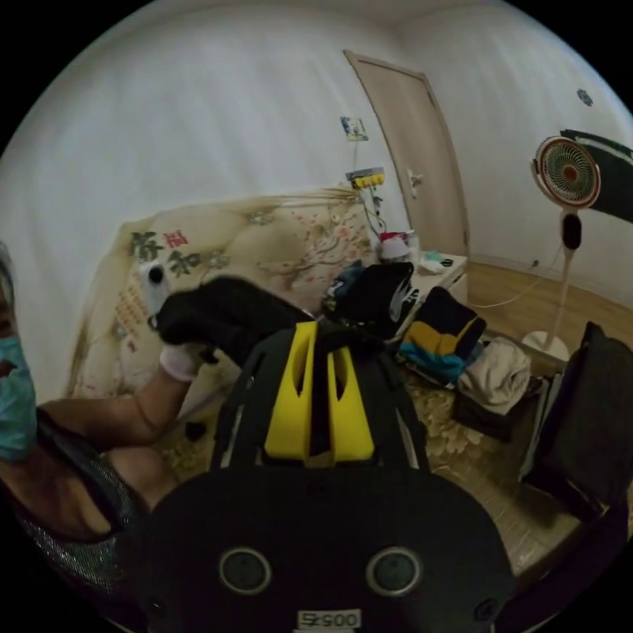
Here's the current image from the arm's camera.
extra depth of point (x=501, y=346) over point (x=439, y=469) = 150 mm
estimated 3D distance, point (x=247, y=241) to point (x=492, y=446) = 1561 mm
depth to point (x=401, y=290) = 970 mm
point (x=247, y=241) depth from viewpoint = 1178 mm
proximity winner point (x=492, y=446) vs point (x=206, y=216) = point (x=492, y=446)
